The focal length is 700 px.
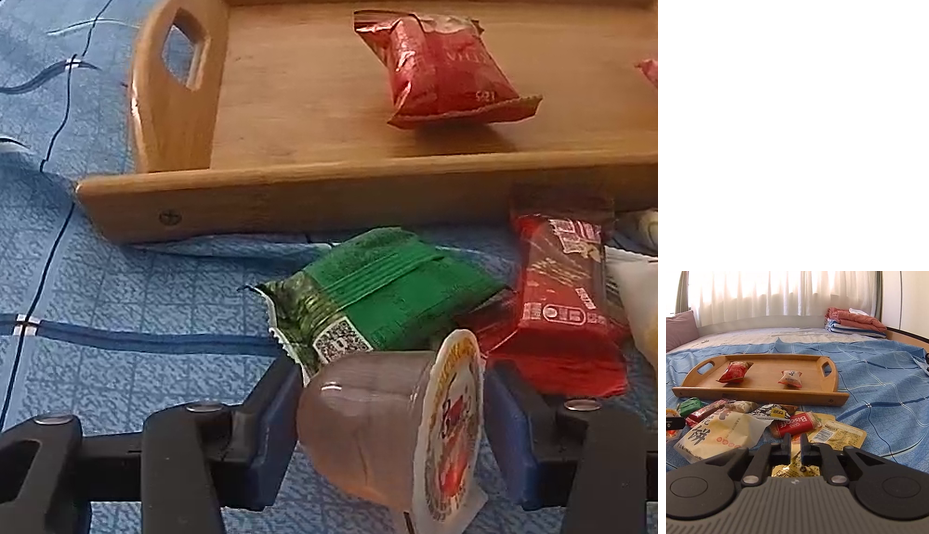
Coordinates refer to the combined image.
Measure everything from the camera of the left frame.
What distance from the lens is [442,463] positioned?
134mm

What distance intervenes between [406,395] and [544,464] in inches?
1.80

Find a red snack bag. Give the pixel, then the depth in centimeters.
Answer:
[449, 74], 27.6 centimeters

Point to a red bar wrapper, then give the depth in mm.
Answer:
(565,310), 184 mm

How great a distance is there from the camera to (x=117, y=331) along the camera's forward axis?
20.9 centimetres

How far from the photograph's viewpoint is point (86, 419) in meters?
0.179

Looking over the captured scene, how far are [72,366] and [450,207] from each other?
0.138 meters

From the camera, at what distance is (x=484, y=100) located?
27.7 cm

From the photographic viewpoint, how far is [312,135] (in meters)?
0.292

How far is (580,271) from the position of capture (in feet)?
0.652

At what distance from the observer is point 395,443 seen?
0.436ft

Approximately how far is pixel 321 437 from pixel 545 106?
0.229 meters

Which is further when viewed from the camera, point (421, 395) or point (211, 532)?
point (421, 395)

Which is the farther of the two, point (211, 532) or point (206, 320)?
point (206, 320)

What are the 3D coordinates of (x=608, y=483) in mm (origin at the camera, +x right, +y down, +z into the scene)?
(33, 27, 77)

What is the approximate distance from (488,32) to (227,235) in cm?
23.3

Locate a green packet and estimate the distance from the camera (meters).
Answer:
(379, 296), 0.197 meters

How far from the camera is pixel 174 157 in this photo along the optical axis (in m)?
0.254

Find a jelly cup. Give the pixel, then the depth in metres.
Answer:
(379, 427), 0.135 metres

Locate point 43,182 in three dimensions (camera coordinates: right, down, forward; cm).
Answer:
(-11.7, -3.2, 26.5)

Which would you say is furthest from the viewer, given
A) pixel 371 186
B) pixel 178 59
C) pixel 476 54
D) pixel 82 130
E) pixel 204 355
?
pixel 178 59
